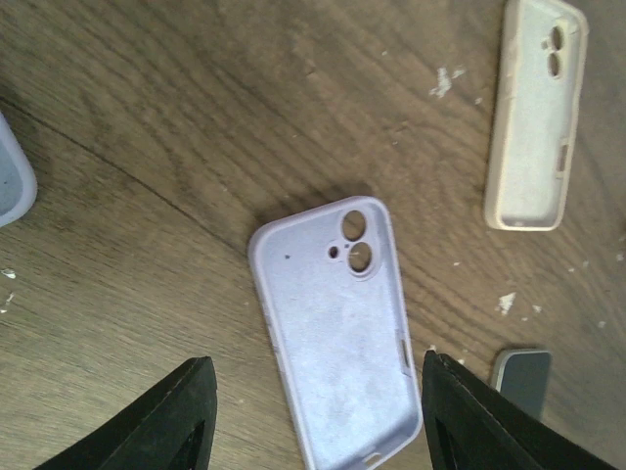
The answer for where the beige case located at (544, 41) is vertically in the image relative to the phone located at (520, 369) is up.
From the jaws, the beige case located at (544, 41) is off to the right as seen in the photo.
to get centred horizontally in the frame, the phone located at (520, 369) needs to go left.
